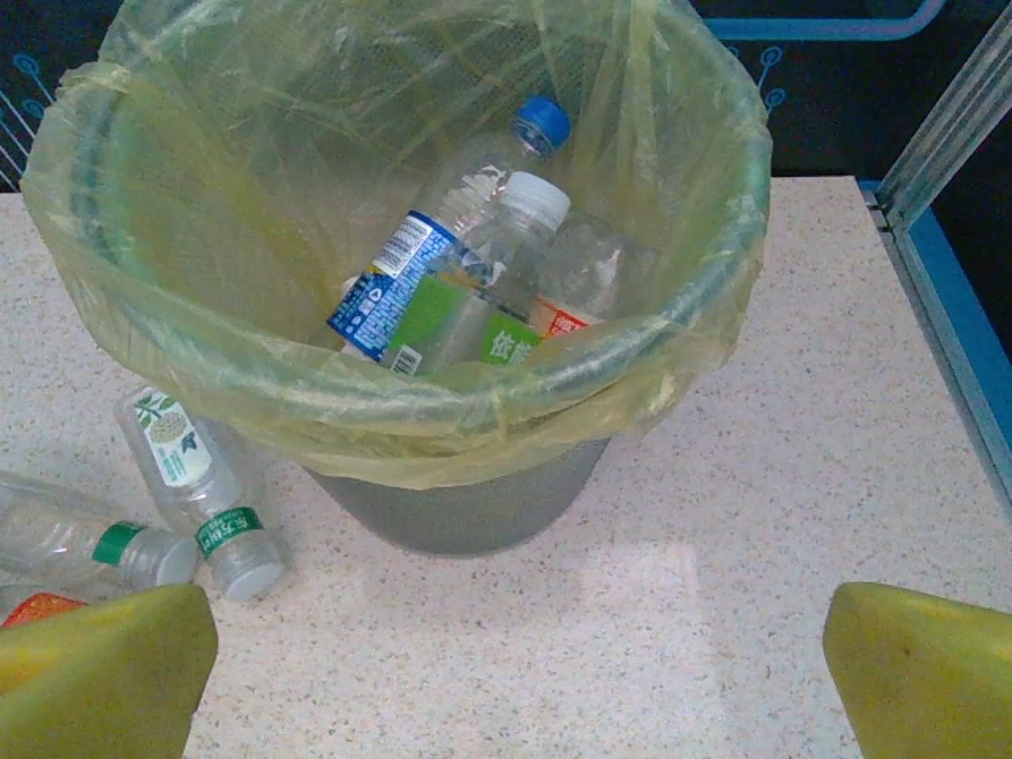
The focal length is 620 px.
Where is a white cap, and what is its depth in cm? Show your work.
Location: (528, 193)
Edges: (506, 183), (565, 214)
Apparent size = √((565 − 506)² + (214 − 183)²) = 67 px
Physical size ≈ 3.2 cm
Depth = focal length × physical size ÷ apparent size = 620 × 3.2 ÷ 67 = 29.6 cm
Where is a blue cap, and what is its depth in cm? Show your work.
Location: (543, 122)
Edges: (522, 108), (563, 141)
Apparent size = √((563 − 522)² + (141 − 108)²) = 53 px
Physical size ≈ 2.9 cm
Depth = focal length × physical size ÷ apparent size = 620 × 2.9 ÷ 53 = 33.9 cm
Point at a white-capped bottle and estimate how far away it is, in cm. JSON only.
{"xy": [187, 457], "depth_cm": 40.3}
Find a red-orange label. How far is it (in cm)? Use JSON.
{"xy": [40, 604], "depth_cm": 36.3}
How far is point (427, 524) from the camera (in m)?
0.343
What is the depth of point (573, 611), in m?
0.416
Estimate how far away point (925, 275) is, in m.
0.573
